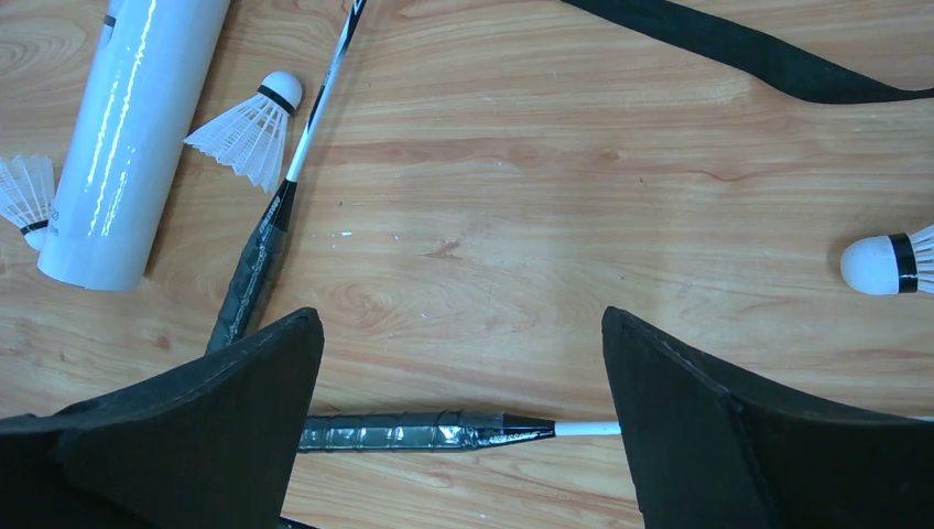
Operator: If the photo were rotated 180 degrees, would the long white tube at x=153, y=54 be to the left or right of the racket handle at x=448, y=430?
Robot: right
Operator: Spin the picture half a turn in its own plane. Which side of the feathery white shuttlecock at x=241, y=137 is the racket handle on then, right or left?
Robot: left
Operator: Ranked by vertical place in the image, with rank 1 nearest the top edge, which of the long white tube or the feathery white shuttlecock has the higher-numbered rank?
Robot: the feathery white shuttlecock
Operator: In pixel coordinates with the origin at the top-left and y increasing downward, which has the larger y value: the feathery white shuttlecock or the long white tube?
Robot: the feathery white shuttlecock
